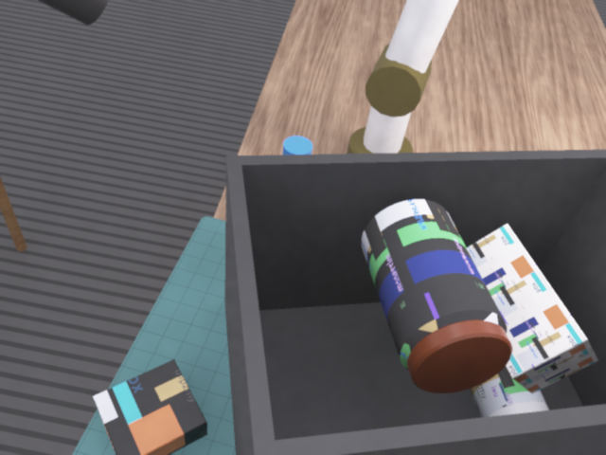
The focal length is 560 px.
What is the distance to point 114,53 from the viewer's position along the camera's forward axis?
2.343 meters

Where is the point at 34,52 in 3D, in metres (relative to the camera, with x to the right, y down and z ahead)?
(-1.087, -0.708, 2.286)

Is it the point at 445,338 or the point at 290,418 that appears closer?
the point at 445,338

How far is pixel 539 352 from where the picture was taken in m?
0.464

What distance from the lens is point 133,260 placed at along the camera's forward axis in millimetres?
1624

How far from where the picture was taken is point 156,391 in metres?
0.533

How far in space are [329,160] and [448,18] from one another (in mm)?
288

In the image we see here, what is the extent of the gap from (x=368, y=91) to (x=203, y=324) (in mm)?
357

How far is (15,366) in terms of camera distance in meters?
1.368

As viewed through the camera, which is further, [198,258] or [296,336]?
[198,258]

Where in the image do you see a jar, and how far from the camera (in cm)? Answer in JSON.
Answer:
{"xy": [435, 299], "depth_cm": 42.4}

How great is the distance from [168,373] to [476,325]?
300 millimetres

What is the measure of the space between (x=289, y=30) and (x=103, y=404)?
2.624 ft

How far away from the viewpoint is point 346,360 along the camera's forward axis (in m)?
0.606

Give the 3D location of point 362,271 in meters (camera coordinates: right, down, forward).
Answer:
(0.064, 0.048, 0.613)

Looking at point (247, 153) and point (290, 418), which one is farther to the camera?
point (247, 153)

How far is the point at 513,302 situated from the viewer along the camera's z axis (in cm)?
49.0

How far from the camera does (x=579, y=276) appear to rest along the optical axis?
597mm

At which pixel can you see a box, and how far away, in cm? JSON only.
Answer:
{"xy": [530, 314], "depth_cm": 47.9}
